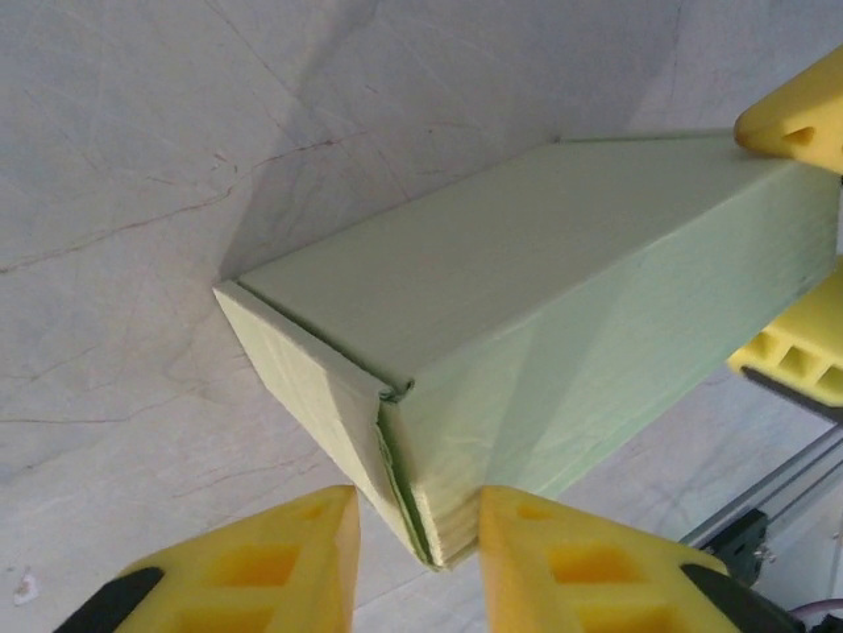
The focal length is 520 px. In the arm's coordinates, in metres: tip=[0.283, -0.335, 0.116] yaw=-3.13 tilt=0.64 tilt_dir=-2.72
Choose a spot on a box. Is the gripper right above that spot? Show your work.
Box: pixel (553, 290)
Spot straight below the gripper: (418, 514)
Offset right in the image ≈ 0.026 m
Offset up in the image ≈ 0.039 m
Image right, in the arm's axes = (cos(yaw), sin(yaw)) = (cos(-3.13), sin(-3.13)) = (-1.000, -0.012)
Image up, in the arm's axes = (-sin(yaw), cos(yaw)) = (0.012, -1.000)
Move = offset right × image right + offset up × image up = 0.026 × (-1.000, -0.012) + 0.039 × (0.012, -1.000) = (-0.026, -0.039) m
New position = tip + move = (0.283, -0.335) + (-0.026, -0.039) = (0.257, -0.374) m
Length of the move = √((-0.026)² + (-0.039)²) = 0.047 m
Lined up (within 0.02 m)? 0.047 ≥ 0.02, so no
